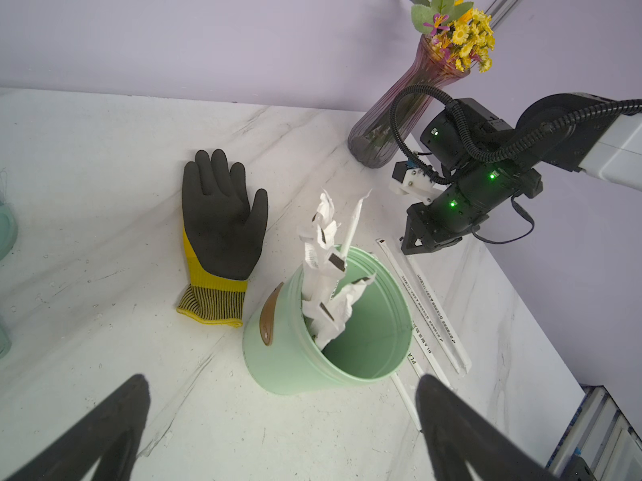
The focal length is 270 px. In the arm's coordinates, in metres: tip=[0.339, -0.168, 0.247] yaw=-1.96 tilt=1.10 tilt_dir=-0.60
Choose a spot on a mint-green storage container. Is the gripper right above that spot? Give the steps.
Mint-green storage container: at (288, 366)
Where the gripper would land: (200, 415)
Error right in the picture: about 0.052 m
Error up in the picture: about 0.030 m
Picture right, in the arm's axes = (cos(yaw), sin(yaw)) = (cos(-1.96), sin(-1.96)) = (-0.379, -0.925)
Picture up, in the arm's axes = (-sin(yaw), cos(yaw)) = (0.925, -0.379)
Move = error right * picture right + error up * picture up = 0.052 * (-0.379, -0.925) + 0.030 * (0.925, -0.379) = (0.008, -0.059) m
New position = tip + move = (0.339, -0.168) + (0.008, -0.059) = (0.347, -0.227) m
Distance to move = sqrt(0.008^2 + (-0.059)^2) = 0.060 m
Lined up (within 0.02 m)? 0.060 >= 0.02, so no
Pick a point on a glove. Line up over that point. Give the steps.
Glove: at (224, 229)
Where the gripper would land: (200, 415)
Error right in the picture: about -0.006 m (as if seen from straight overhead; perspective puts the point's pixel right of the landing spot)
Error up in the picture: about 0.196 m
Picture right, in the arm's axes = (cos(yaw), sin(yaw)) = (cos(-1.96), sin(-1.96)) = (-0.379, -0.925)
Picture up, in the arm's axes = (-sin(yaw), cos(yaw)) = (0.925, -0.379)
Move = error right * picture right + error up * picture up = -0.006 * (-0.379, -0.925) + 0.196 * (0.925, -0.379) = (0.184, -0.069) m
New position = tip + move = (0.339, -0.168) + (0.184, -0.069) = (0.523, -0.237) m
Distance to move = sqrt(0.184^2 + (-0.069)^2) = 0.197 m
Lined up before moving (within 0.02 m)? 0.197 >= 0.02, so no
